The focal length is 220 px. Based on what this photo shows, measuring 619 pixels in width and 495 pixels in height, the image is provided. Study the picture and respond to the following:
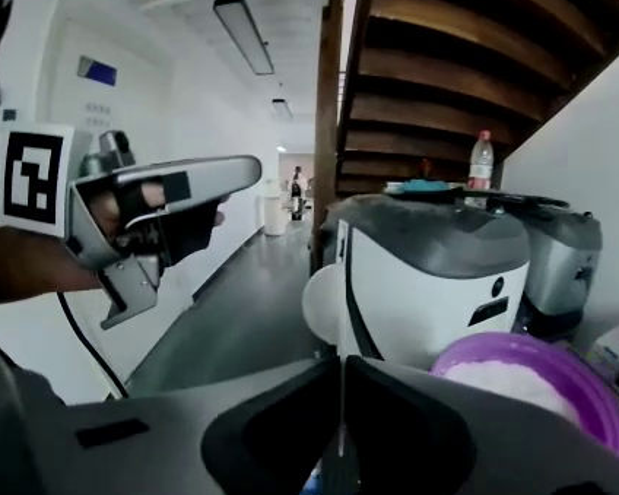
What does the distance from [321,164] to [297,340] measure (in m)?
1.225

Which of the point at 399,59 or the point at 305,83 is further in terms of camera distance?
the point at 305,83

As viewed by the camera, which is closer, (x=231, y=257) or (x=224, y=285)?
(x=224, y=285)

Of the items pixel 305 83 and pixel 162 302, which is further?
pixel 305 83

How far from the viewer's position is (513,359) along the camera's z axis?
0.476 feet

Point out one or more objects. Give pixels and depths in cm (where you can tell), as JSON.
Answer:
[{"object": "washing machine", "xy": [441, 269], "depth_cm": 37.2}, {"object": "scoop", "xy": [320, 304]}]

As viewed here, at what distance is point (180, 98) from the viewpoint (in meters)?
1.690

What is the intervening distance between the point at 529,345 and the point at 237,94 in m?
3.859

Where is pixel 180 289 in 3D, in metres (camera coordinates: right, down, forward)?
(-1.159, 0.368, 1.860)

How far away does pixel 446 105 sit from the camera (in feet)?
3.311

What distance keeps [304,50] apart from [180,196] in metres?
2.858

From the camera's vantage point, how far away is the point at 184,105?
1.768 m

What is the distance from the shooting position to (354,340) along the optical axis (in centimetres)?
58.5

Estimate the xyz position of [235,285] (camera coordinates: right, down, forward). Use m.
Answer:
(-0.797, 0.403, 2.343)

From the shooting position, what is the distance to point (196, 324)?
5.526 feet

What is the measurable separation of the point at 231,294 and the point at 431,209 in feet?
6.808

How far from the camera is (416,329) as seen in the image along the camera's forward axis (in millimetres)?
426

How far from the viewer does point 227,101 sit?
2601 mm
